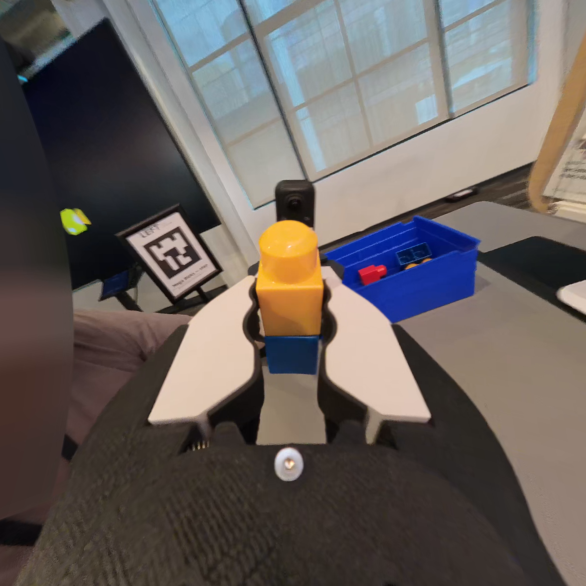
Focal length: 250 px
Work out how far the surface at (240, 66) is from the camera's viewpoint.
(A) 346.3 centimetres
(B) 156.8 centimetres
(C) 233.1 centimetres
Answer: C
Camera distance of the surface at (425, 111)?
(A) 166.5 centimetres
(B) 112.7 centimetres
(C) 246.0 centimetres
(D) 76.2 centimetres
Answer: C
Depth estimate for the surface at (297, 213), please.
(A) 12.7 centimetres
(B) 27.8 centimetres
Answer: B
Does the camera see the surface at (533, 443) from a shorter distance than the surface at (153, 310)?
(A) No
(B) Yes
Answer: B
